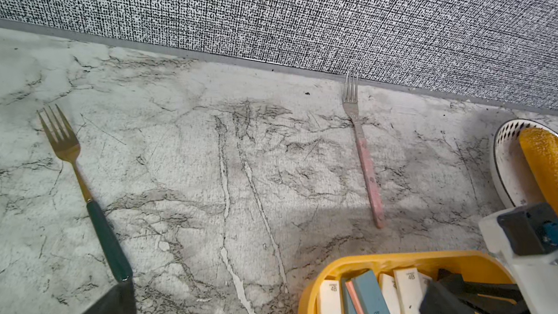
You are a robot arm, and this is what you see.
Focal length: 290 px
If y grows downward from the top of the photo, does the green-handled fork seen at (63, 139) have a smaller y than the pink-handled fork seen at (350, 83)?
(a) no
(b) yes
a
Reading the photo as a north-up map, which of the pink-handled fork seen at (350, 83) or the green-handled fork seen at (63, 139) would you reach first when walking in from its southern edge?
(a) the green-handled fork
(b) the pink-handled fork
a
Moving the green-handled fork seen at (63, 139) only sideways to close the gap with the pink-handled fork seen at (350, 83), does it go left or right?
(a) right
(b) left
a
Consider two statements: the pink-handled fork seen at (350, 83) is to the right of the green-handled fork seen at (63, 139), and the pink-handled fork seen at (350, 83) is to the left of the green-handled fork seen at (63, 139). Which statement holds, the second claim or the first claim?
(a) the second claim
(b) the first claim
b
